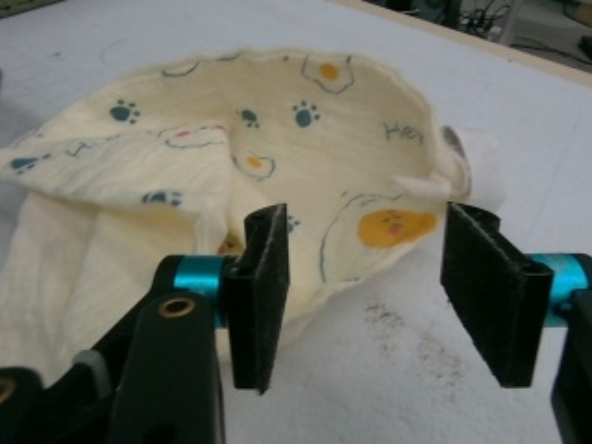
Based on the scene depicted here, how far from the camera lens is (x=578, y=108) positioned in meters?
0.293

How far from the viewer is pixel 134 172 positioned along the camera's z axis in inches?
7.21

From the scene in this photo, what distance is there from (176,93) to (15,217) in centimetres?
10.5

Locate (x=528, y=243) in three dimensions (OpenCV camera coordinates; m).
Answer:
(0.124, 0.011, 0.206)

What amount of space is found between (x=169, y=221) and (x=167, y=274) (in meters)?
0.095

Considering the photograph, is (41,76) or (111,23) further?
(111,23)

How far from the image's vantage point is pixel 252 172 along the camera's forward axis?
0.718 feet

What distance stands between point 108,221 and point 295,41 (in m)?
0.259

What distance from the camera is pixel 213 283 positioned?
76mm

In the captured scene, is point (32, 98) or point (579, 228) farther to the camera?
point (32, 98)

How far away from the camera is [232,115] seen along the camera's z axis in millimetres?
224

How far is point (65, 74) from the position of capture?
1.033ft

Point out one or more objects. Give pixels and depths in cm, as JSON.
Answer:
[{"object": "cloth", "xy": [304, 167], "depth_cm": 21.7}]

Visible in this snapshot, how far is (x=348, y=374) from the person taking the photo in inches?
6.37

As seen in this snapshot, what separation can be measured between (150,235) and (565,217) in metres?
0.219

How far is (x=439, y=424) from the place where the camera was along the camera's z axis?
149 millimetres

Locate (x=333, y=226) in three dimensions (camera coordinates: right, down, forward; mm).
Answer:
(19, 2, 199)

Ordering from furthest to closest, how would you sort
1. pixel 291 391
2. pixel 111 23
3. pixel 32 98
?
pixel 111 23 → pixel 32 98 → pixel 291 391
